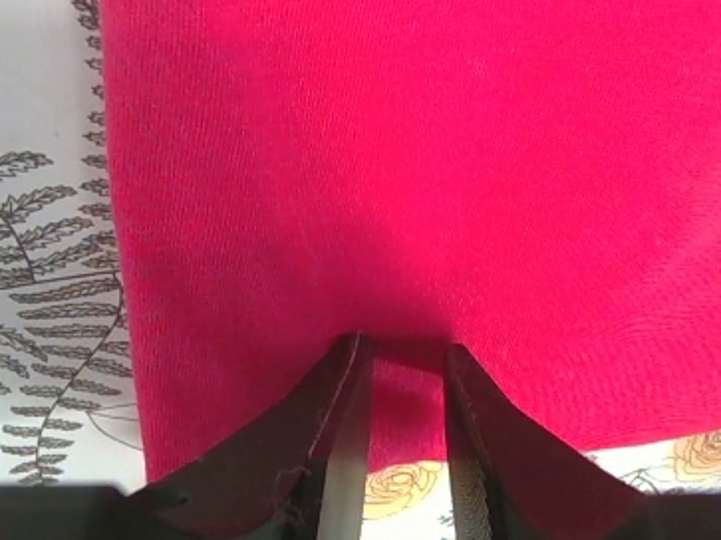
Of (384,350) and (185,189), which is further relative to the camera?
(384,350)

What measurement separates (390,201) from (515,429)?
1.86 inches

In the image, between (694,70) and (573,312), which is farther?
(573,312)

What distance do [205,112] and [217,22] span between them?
0.51 inches

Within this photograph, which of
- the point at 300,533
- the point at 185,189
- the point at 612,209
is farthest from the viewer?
the point at 612,209

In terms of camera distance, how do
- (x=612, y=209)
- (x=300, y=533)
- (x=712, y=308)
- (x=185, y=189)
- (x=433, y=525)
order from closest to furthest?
(x=300, y=533) → (x=185, y=189) → (x=612, y=209) → (x=712, y=308) → (x=433, y=525)

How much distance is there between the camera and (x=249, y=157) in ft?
0.387

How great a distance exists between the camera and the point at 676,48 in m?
0.125

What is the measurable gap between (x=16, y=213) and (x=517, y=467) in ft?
0.266

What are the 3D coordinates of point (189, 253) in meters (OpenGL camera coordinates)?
(-0.027, 0.003, -0.124)

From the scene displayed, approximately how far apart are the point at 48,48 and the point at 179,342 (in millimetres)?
51

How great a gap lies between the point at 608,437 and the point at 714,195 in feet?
0.200

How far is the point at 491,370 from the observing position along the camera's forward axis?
156mm

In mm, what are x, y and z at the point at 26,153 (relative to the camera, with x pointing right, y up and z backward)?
(-47, 16, -113)

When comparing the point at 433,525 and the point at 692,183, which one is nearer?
the point at 692,183

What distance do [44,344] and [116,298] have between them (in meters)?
0.015

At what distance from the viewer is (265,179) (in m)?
0.121

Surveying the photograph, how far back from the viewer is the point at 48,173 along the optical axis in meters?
0.115

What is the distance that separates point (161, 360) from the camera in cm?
13.4

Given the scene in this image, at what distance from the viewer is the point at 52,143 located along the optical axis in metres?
0.113

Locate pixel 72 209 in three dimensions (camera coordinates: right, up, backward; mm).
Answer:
(-43, 9, -120)

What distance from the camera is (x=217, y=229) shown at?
12.3cm

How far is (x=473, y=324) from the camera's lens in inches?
5.86
